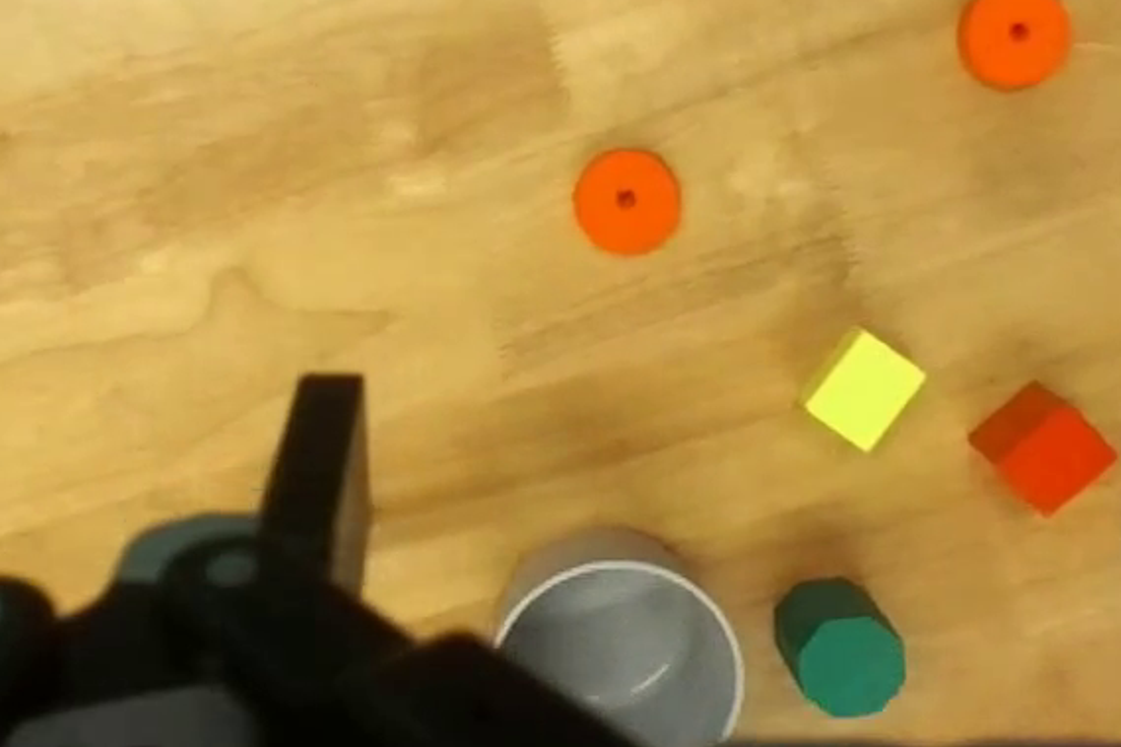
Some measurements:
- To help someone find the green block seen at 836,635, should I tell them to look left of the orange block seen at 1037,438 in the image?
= yes
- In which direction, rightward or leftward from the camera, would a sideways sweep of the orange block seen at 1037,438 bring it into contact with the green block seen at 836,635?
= leftward
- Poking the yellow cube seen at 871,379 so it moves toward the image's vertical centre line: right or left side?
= right
